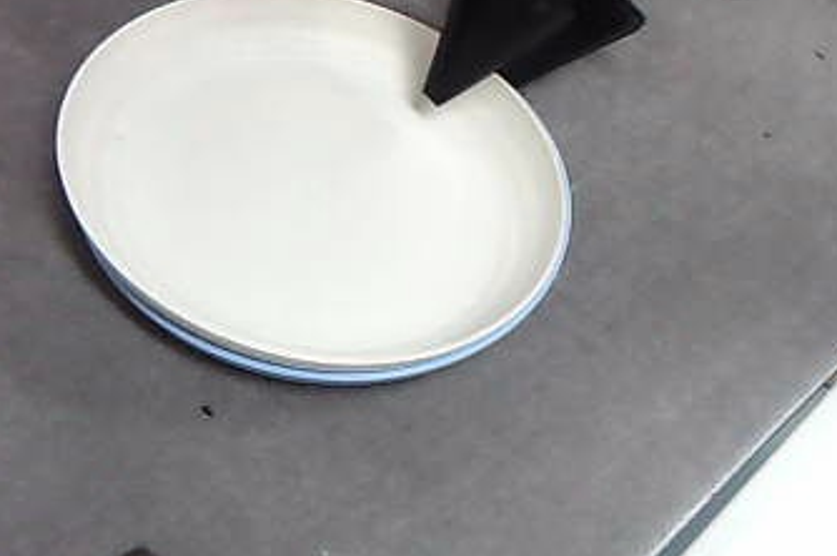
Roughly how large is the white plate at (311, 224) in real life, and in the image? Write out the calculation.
Physical span: about 20.9 cm
Edges: (71, 90), (550, 282)
Span in the image = sqrt((550 - 71)^2 + (282 - 90)^2) = 516 px
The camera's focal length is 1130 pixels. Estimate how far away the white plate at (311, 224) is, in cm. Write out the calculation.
Distance from the camera = focal length * physical span / span in the image = 1130 * 20.9 / 516 = 45.8 cm
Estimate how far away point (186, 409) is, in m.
0.423
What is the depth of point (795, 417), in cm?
49.6
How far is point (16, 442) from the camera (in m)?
0.399
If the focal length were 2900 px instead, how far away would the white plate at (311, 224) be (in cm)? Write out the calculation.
Distance from the camera = focal length * physical span / span in the image = 2900 * 20.9 / 516 = 117.5 cm
